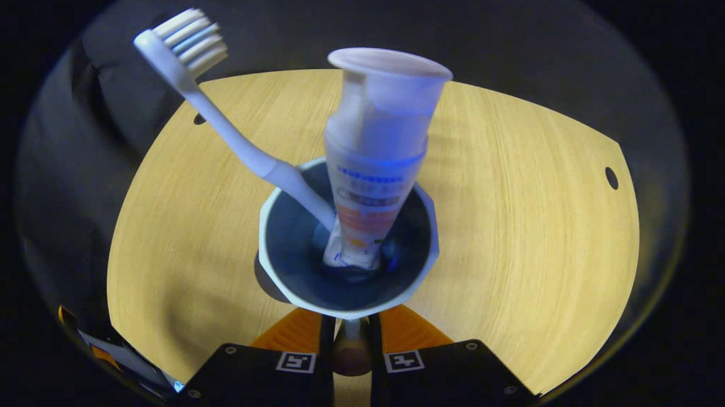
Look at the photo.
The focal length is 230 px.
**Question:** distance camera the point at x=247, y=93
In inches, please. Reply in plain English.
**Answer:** I'd say 11.0in.

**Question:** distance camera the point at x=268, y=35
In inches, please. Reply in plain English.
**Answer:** I'd say 9.3in.

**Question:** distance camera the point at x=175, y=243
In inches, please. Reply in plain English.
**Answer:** I'd say 7.9in.

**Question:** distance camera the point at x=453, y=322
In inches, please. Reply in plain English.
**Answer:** I'd say 6.4in.

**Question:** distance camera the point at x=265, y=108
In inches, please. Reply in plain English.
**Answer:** I'd say 10.2in.

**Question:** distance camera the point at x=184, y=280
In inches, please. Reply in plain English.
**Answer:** I'd say 7.2in.

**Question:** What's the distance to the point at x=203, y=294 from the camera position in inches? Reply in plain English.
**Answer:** I'd estimate 7.1in.

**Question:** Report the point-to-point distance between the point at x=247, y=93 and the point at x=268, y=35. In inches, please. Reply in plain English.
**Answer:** Close to 4.7in.

